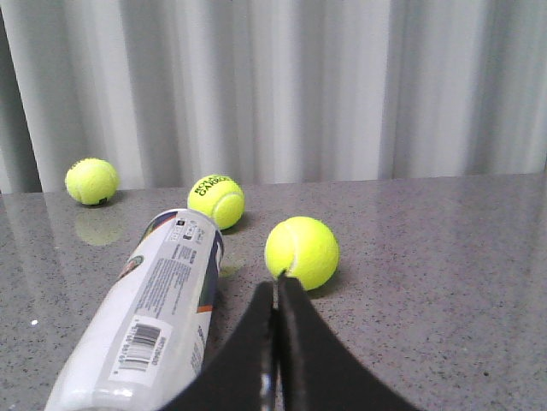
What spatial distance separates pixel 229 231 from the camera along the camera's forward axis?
0.51m

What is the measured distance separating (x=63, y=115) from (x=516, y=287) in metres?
0.64

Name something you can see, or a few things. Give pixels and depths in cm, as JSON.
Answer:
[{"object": "plain yellow-green ball", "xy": [302, 253], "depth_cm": 35.8}, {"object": "can", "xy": [150, 317], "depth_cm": 24.4}]

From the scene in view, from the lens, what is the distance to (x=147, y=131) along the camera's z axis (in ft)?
2.16

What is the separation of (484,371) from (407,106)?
46.8 cm

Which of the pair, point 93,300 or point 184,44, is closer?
point 93,300

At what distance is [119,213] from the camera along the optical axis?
0.57 m

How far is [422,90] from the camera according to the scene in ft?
2.18

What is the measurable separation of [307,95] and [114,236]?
348 mm

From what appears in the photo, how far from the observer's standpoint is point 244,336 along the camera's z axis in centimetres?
8.4

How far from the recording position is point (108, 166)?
60.2 centimetres

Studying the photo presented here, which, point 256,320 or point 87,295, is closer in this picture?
point 256,320

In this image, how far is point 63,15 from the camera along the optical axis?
60.5 cm

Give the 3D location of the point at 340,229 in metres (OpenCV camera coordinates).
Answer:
(0.084, 0.041, 0.508)

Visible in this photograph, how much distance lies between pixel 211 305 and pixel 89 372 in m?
0.11

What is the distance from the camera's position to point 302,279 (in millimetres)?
363

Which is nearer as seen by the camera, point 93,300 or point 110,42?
point 93,300

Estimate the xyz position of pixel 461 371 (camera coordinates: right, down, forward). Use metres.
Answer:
(0.132, 0.121, 0.293)
